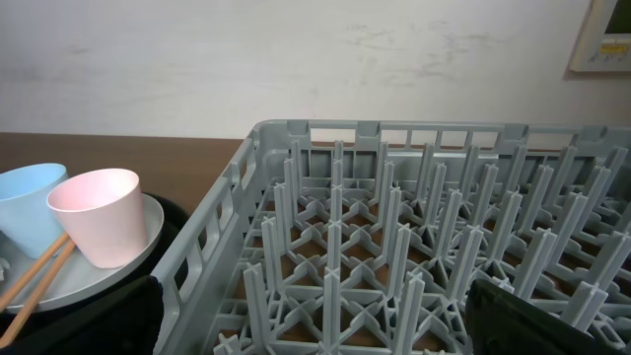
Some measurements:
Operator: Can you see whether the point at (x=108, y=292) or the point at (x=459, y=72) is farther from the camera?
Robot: the point at (x=459, y=72)
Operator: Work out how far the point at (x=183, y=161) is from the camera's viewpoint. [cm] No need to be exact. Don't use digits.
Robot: fifty-seven centimetres
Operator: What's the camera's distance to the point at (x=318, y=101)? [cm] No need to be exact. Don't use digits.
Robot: sixty centimetres
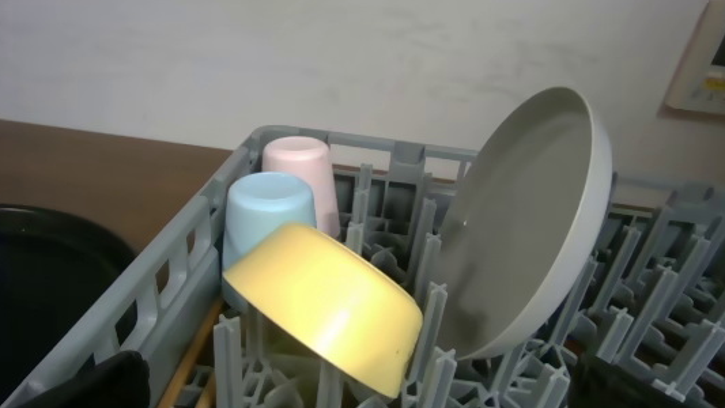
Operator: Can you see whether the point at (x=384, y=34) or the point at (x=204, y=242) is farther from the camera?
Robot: the point at (x=384, y=34)
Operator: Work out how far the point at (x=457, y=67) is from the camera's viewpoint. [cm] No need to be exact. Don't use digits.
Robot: fifty-seven centimetres
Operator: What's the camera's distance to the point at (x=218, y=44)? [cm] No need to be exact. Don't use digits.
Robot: fifty-eight centimetres
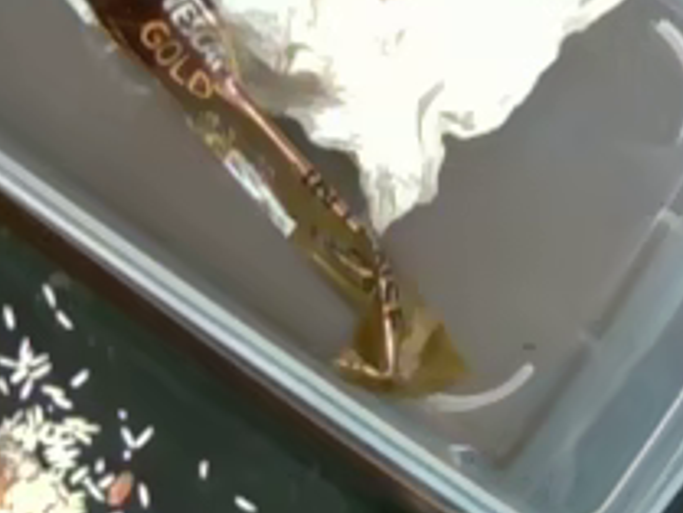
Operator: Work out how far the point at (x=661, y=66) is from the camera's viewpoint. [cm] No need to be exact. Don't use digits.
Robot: thirty-five centimetres
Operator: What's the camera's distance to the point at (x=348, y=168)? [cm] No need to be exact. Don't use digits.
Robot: thirty-two centimetres
